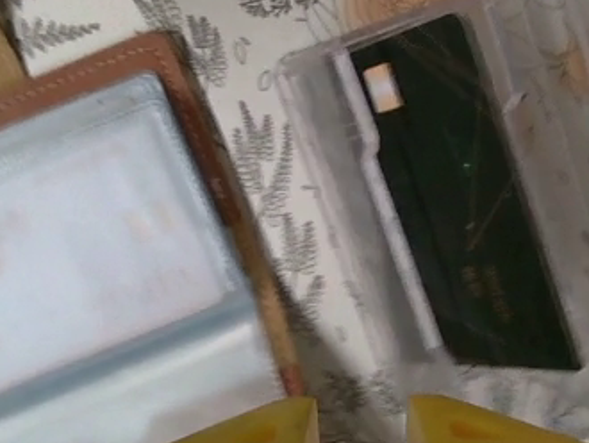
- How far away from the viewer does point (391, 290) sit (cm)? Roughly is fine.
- 20 centimetres
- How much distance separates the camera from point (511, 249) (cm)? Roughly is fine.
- 16 centimetres
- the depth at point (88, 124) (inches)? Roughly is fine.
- 7 inches
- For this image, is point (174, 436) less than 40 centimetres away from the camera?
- yes
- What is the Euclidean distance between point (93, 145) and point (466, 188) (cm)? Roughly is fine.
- 10 centimetres
